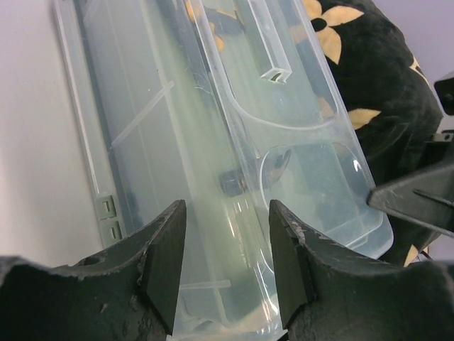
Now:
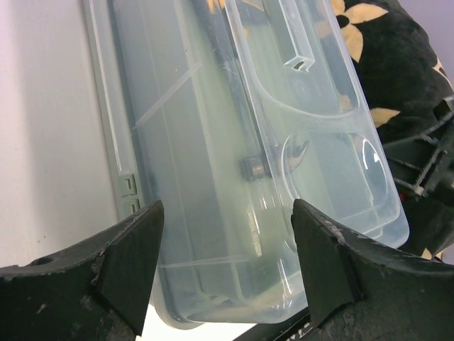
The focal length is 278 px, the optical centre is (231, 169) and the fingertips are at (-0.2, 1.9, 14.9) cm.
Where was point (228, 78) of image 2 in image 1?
[202, 96]
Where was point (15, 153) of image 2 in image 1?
out of view
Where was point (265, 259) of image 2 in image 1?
[248, 278]
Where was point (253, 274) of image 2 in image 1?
[236, 298]
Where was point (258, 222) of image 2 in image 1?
[238, 238]
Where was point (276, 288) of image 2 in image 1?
[259, 310]
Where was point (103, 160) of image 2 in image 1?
[83, 181]
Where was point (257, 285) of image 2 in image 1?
[241, 309]
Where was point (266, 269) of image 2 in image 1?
[251, 294]
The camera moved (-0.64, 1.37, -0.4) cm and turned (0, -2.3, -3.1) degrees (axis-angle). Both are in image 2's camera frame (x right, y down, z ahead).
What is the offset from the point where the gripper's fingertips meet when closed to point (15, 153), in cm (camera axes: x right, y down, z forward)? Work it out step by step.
In image 1: out of view, so can't triangulate
Depth by eye ≈ 25.7 cm
Right of the camera ≈ -20.3 cm
Down from the camera ≈ -1.5 cm
From the fingertips = (right, down, depth) - fingertips = (-20.3, -1.5, 25.7) - (-0.2, 1.9, 14.9) = (-20.1, -3.4, 10.8) cm
Between the fingers? no
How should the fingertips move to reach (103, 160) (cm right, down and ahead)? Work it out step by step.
In image 1: (83, 181)
Lens distortion: small
Without the rotation = (83, 181) rotated by (0, 2.3, 3.1) degrees = (97, 173)
Parallax in y = 173 - 160 = 13 px
Pixels from centre = 173 - 169 = 4 px
Depth = (focal length * move down - pixels from centre * move ahead) / parallax = (278 * 1.37 - 4 * (-0.4)) / 13 = (380.86 - (-1.6)) / 13 = 382.46 / 13 = 29.4 cm
Right of the camera = (x - centre x) * depth / focal length = (103 - 231) * 29.4 / 278 = -13.5 cm
Down from the camera = (y - centre y) * depth / focal length = (160 - 169) * 29.4 / 278 = -1.0 cm
From the fingertips = (right, down, depth) - fingertips = (-13.5, -1.0, 29.4) - (-0.2, 1.9, 14.9) = (-13.3, -2.9, 14.5) cm
Between the fingers? no
